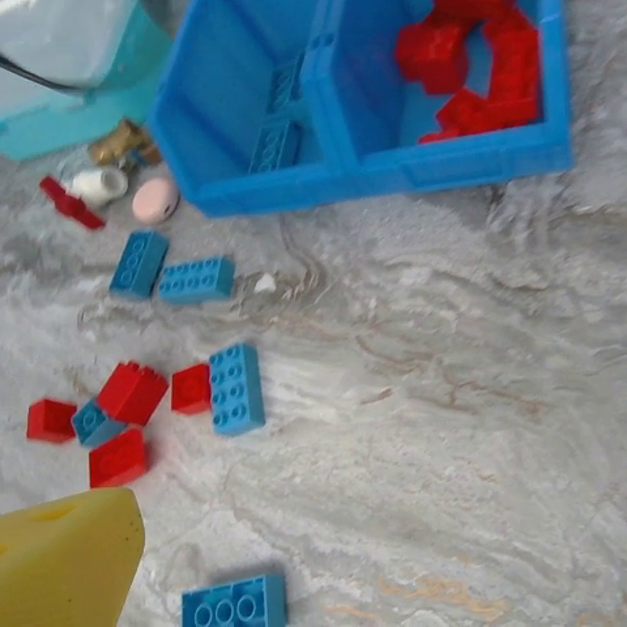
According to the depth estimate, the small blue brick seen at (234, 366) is 37.8 cm from the camera.
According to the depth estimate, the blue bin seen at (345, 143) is 34.9 cm from the camera.
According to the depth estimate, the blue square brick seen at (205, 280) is 42.9 cm from the camera.
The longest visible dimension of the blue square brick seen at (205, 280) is 6.9 cm.
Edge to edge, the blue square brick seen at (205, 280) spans 3.6 cm.
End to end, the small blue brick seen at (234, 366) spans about 6.6 cm.
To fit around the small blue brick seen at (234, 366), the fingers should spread 3.6 cm.
